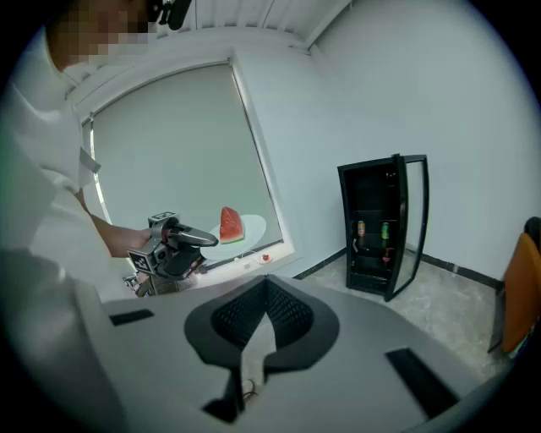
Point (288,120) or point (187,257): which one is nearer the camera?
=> point (187,257)
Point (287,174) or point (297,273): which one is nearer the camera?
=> point (287,174)
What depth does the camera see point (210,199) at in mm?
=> 1075
